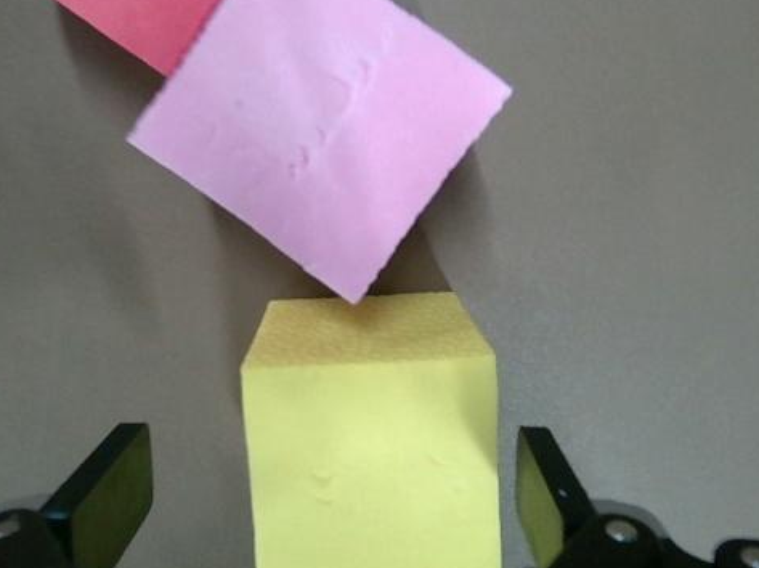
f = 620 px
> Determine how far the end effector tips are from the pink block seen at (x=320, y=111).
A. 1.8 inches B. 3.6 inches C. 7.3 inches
B. 3.6 inches
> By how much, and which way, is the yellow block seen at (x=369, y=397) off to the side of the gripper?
right: 0.4 inches
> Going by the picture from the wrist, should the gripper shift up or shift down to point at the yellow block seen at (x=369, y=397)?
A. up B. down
A. up
